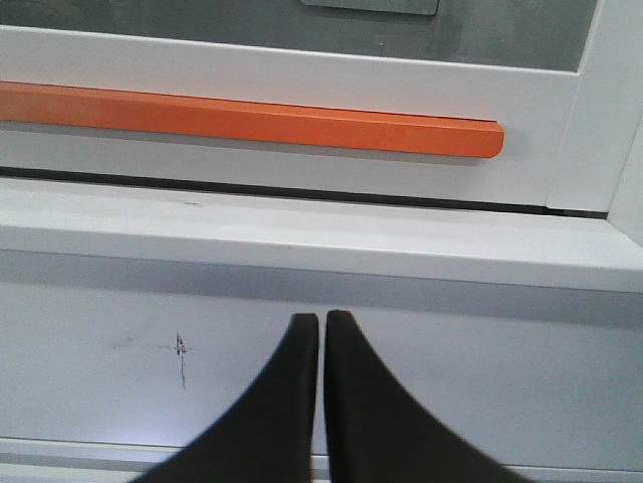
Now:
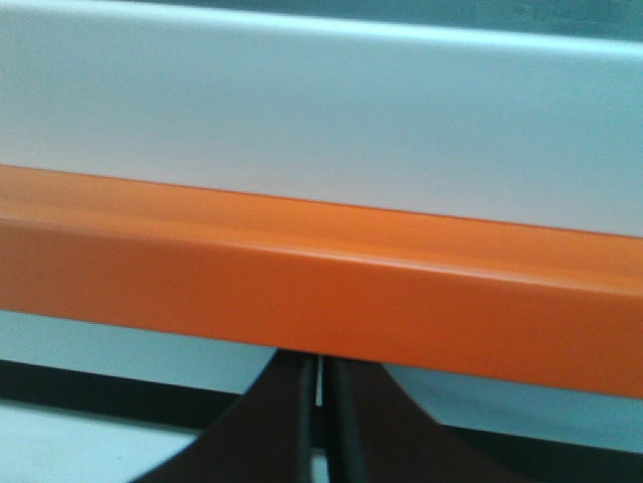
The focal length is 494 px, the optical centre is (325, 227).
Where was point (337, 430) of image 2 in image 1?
on the gripper
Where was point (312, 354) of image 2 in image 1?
on the gripper
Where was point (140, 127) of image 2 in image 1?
[201, 59]
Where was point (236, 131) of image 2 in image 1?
[233, 59]
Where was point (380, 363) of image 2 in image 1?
on the gripper
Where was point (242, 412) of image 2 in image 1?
on the gripper
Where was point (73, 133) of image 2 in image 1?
[178, 61]
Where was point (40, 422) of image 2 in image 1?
[142, 192]
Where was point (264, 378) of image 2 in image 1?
on the gripper
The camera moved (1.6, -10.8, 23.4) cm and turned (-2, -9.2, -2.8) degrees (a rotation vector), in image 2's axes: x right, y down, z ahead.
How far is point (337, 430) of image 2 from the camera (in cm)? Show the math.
In image 1: it moves with the camera, so can't triangulate
Depth ≈ 7.8 cm
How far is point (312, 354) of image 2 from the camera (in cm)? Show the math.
In image 1: it moves with the camera, so can't triangulate
Depth ≈ 9.4 cm
